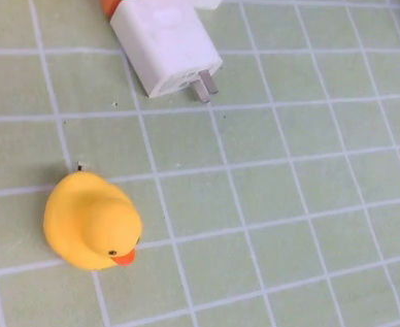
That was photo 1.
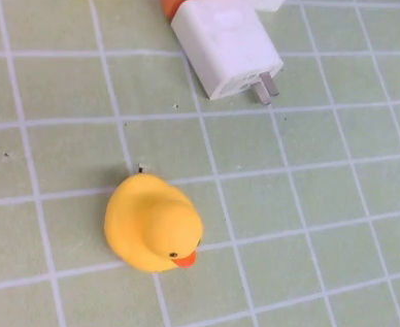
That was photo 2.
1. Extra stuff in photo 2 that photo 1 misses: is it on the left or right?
left
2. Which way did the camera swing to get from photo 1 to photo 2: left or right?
left
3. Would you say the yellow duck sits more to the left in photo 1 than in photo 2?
yes
